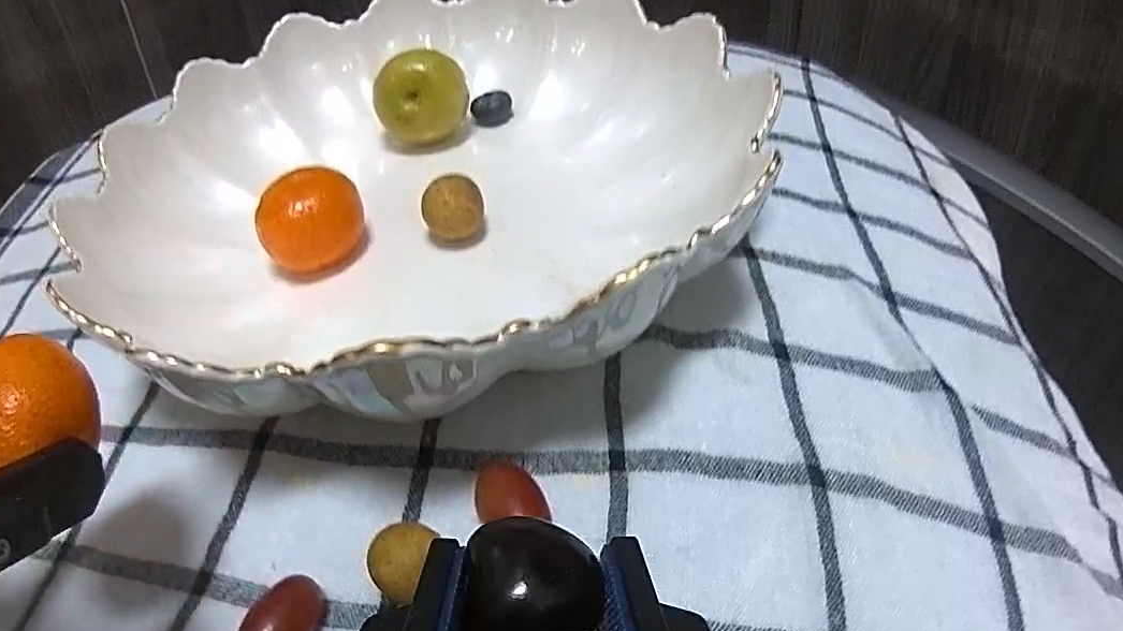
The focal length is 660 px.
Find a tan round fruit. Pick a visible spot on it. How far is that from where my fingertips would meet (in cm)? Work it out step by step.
Where the fingertips would meet: pixel (538, 560), depth ≈ 12.9 cm
Tan round fruit: pixel (454, 208), depth ≈ 24.6 cm
Forward = object depth − fingertip depth = 24.6 − 12.9 = 11.7 cm
Right of the fingertips ≈ -3.1 cm
Down from the fingertips ≈ -10.1 cm
Distance = √(forward² + right² + down²) = √(11.7² + (-3.1)² + (-10.1)²) = 15.8 cm
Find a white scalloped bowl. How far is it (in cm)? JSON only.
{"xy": [627, 170], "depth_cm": 28.2}
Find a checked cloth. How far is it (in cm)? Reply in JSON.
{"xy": [842, 460], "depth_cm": 18.6}
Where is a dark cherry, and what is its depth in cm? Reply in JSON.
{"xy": [537, 590], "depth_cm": 10.8}
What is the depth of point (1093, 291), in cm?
37.6
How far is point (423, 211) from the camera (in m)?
0.255
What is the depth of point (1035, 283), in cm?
42.0
